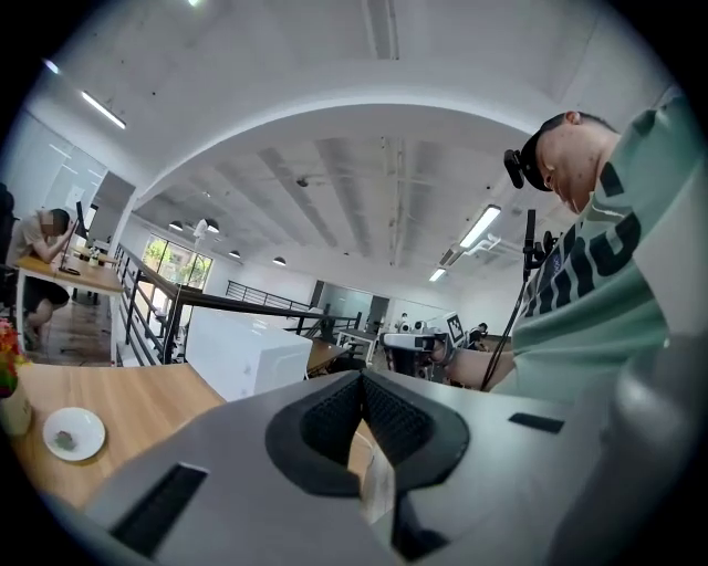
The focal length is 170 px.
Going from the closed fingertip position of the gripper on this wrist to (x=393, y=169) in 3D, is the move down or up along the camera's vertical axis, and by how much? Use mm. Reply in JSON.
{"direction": "up", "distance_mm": 1906}

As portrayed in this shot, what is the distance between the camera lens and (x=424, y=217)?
3228 mm

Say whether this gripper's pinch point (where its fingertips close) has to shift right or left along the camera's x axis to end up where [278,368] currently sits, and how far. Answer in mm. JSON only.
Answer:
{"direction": "left", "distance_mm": 266}

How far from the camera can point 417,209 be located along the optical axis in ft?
10.059

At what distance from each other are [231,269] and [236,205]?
3.084 m

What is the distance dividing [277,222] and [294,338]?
5560mm

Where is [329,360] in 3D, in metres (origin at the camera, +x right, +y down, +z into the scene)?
(-0.246, 0.634, 1.343)

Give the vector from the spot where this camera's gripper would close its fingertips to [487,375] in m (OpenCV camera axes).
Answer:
(0.247, 0.121, 0.147)

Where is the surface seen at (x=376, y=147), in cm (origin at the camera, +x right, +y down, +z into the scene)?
(28.3, -211.3, 207.2)

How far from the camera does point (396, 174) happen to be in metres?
2.241

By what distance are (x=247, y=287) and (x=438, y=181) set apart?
283.41 inches

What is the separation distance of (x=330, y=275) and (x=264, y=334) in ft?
18.226

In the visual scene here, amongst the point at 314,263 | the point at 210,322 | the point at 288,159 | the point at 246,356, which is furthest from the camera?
the point at 314,263

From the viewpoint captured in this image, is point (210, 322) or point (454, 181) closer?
point (210, 322)

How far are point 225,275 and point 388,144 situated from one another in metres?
7.579

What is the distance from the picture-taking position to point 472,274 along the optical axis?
14.510ft

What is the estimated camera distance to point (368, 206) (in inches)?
143.46

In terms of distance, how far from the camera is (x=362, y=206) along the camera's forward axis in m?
3.716

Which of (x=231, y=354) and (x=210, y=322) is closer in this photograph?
(x=231, y=354)

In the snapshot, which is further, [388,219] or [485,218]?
[388,219]

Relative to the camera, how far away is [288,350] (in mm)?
522

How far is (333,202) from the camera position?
12.770 ft

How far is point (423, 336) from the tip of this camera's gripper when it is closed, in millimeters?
229

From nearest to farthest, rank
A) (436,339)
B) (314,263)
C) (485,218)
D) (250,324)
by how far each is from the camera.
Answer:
(436,339), (250,324), (485,218), (314,263)

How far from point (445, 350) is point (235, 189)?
5599 millimetres

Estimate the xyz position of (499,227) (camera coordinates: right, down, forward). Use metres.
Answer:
(2.517, -1.070, 2.341)

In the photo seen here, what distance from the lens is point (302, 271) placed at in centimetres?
617.3
